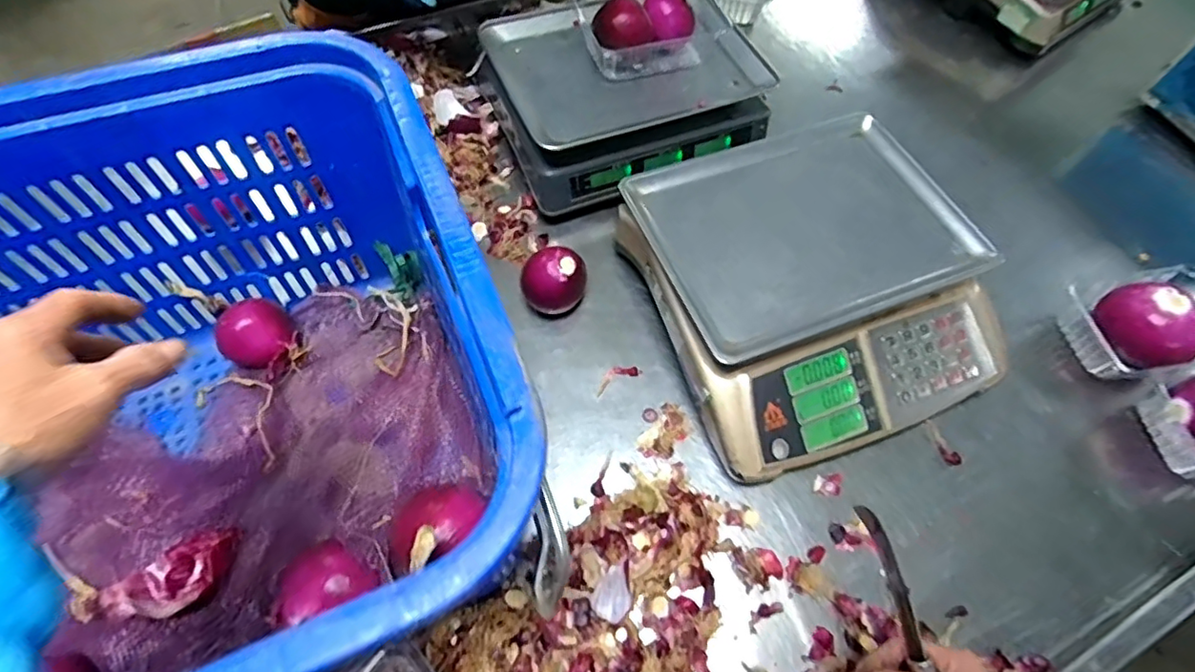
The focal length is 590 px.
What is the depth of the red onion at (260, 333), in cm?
61.0
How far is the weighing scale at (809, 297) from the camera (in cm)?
64.8
